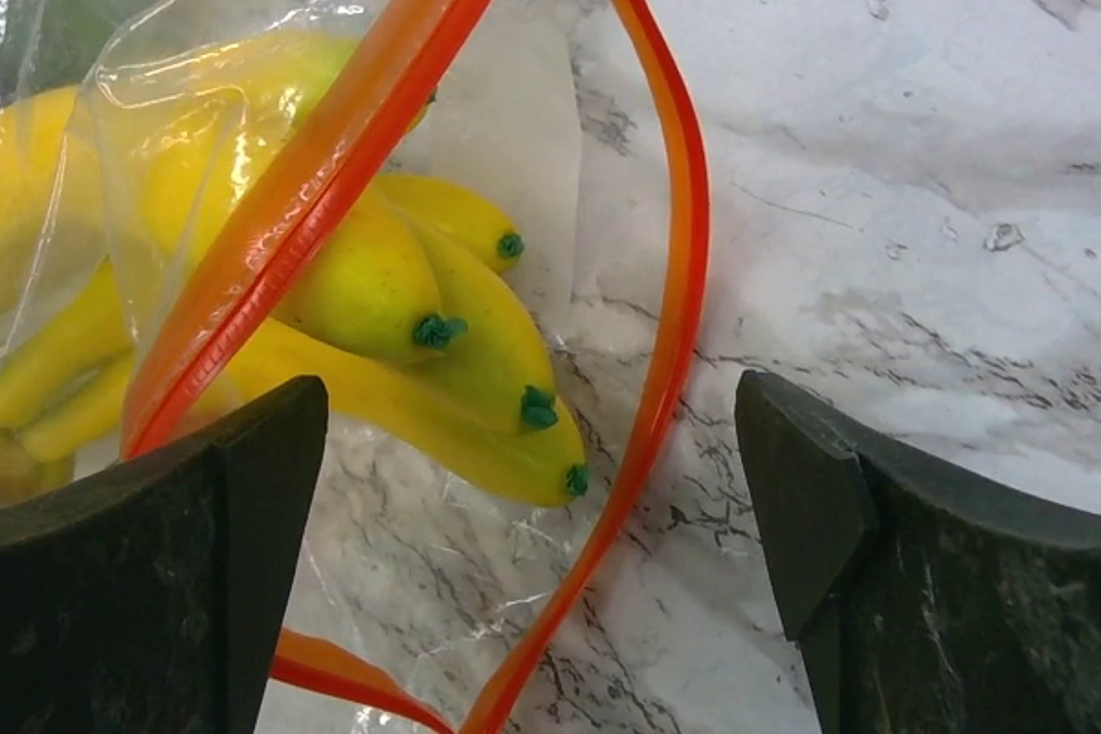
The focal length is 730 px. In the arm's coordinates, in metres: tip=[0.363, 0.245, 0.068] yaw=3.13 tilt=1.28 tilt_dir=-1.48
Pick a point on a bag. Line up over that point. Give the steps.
Bag: pixel (182, 166)
Spot straight below the gripper: (530, 385)
Gap right in the image ≈ -0.065 m
Gap up in the image ≈ 0.044 m
Image right, in the arm's axes = (cos(yaw), sin(yaw)) = (cos(3.13), sin(3.13)) = (-1.000, 0.012)
Image up, in the arm's axes = (-sin(yaw), cos(yaw)) = (-0.012, -1.000)
Move = gap right * image right + gap up * image up = -0.065 * (-1.000, 0.012) + 0.044 * (-0.012, -1.000) = (0.064, -0.045) m
Goal = tip + move = (0.363, 0.245) + (0.064, -0.045) = (0.427, 0.200) m
Length of the move = sqrt(0.064^2 + (-0.045)^2) = 0.078 m
Lined up before moving (within 0.02 m)? 0.078 >= 0.02, so no
